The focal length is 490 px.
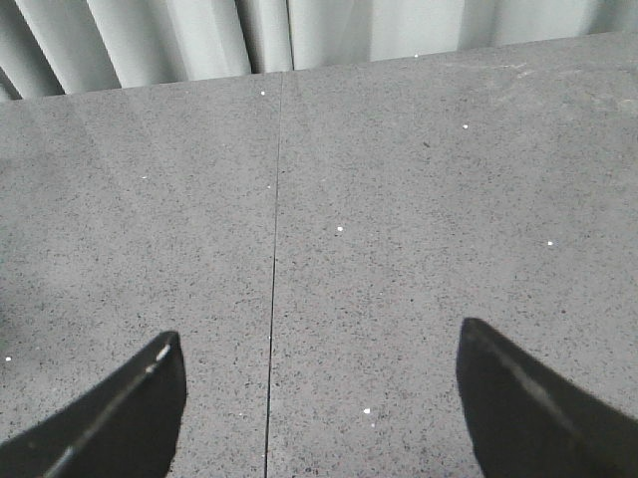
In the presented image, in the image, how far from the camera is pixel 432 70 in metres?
0.644

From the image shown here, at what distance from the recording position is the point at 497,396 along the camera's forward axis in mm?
92

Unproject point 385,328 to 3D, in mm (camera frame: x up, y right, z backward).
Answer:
(-82, 57, -401)

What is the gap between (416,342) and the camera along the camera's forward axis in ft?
1.278

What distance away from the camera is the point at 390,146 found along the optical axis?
552mm

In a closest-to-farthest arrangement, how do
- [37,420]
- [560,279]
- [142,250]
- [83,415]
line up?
[83,415]
[37,420]
[560,279]
[142,250]

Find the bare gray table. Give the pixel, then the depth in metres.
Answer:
[399, 198], 0.497 metres

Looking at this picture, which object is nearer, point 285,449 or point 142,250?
point 285,449

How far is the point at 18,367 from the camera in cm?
41.2

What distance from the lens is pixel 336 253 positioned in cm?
45.8

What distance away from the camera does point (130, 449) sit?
3.30 inches

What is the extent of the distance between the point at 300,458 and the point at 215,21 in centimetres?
52.1

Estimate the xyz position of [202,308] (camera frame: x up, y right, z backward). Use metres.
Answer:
(-0.071, -0.099, -0.433)

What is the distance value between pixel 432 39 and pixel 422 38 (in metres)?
0.014

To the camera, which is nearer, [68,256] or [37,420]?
[37,420]

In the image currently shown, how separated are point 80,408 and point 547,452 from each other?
0.241ft

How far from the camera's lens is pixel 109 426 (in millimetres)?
76

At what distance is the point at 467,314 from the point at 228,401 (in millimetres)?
201
